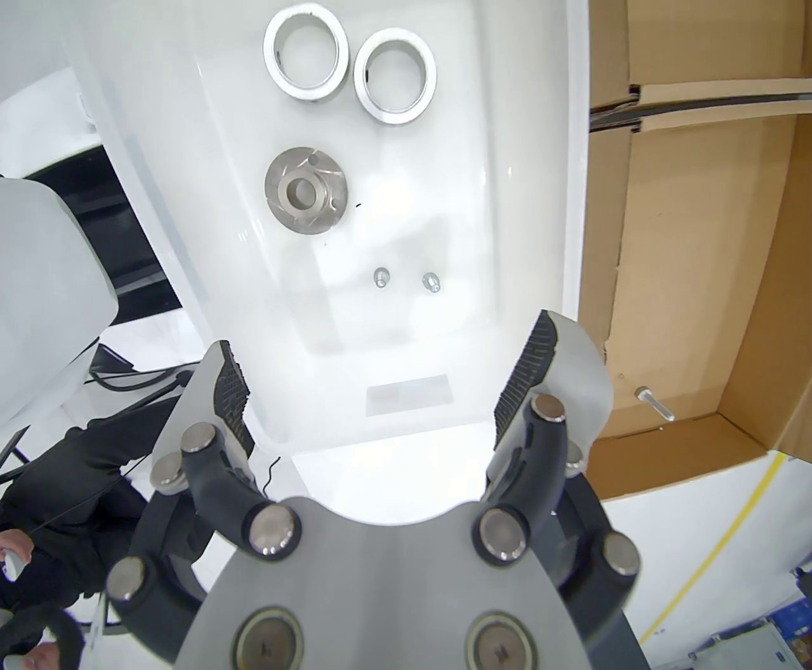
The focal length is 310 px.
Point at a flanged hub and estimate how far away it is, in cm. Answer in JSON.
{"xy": [306, 190], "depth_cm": 19.5}
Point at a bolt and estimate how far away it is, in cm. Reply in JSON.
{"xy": [653, 402], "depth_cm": 28.2}
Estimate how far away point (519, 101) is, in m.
0.19
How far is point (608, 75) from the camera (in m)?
0.14
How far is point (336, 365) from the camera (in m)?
0.28
